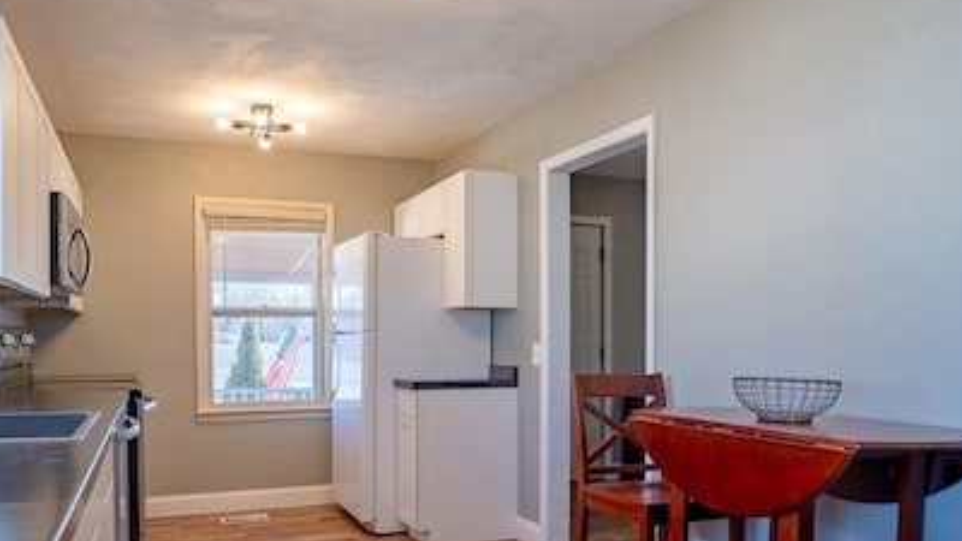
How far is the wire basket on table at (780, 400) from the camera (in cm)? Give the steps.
Edge pixels: (732, 388), (841, 392)
True span: about 32.5 cm
Span in the image = sqrt((841 - 732)^2 + (392 - 388)^2) = 109 px
Focal length: about 740 px
Depth = focal length * true span / span in the image = 740 * 32.5 / 109 = 220.6 cm
